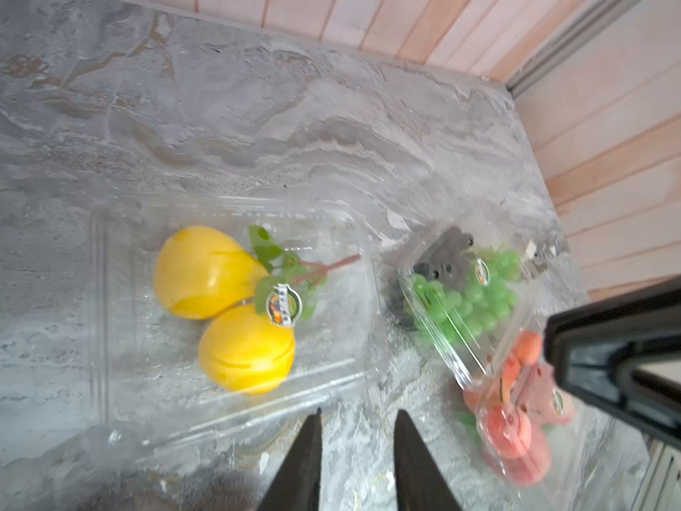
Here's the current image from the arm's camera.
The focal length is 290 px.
Query: Which of the yellow-fruit box @ (133,353) and the spot at (389,74) is at the front, depth-wise? Tell me briefly.
Result: Going with the yellow-fruit box @ (133,353).
Query: What's the camera's distance to the spot at (471,342)? Tell me briefly.
Result: Depth: 0.27 meters.
Query: nearer the camera? the spot at (319,160) or the spot at (360,417)
Tell me briefly.
Result: It looks like the spot at (360,417) is nearer.
Query: Which is the more faraway one, the spot at (345,122) or the spot at (490,374)? Tell me briefly.
Result: The more distant is the spot at (345,122).
Query: What distance separates the spot at (641,259) from the camera? Tell me briefly.
Result: Depth: 0.49 meters.
